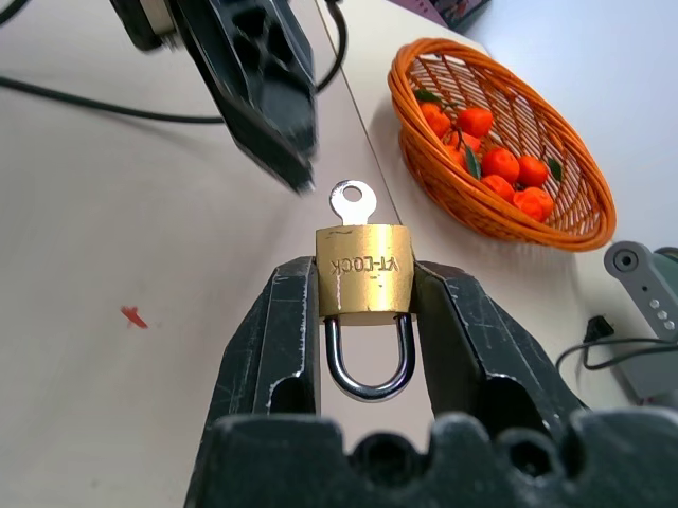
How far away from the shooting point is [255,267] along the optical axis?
10.70 inches

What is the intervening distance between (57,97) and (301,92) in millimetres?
234

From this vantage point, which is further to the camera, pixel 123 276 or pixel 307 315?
pixel 123 276

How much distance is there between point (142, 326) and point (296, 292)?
0.549 feet

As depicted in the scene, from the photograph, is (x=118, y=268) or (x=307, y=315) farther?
(x=118, y=268)

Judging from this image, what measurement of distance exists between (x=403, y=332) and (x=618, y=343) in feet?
1.450

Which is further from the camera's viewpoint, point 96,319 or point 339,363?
point 96,319

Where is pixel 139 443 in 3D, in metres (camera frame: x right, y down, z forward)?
(-0.089, 0.087, 0.188)

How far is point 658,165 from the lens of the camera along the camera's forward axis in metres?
0.541

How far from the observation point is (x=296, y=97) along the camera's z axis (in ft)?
0.334

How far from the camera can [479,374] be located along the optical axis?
63mm

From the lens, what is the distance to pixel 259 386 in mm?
60

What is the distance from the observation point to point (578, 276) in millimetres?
476

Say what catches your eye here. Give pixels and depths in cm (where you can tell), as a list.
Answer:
- small golden-yellow brass padlock (362, 273): 9.4 cm
- thin silver shackle (367, 362)
- small silvery key (352, 201)

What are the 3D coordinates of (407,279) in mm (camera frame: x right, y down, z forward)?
(17, 6, 98)

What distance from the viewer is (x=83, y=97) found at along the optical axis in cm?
26.9

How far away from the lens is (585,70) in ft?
2.106

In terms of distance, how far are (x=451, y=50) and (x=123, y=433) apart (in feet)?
1.570
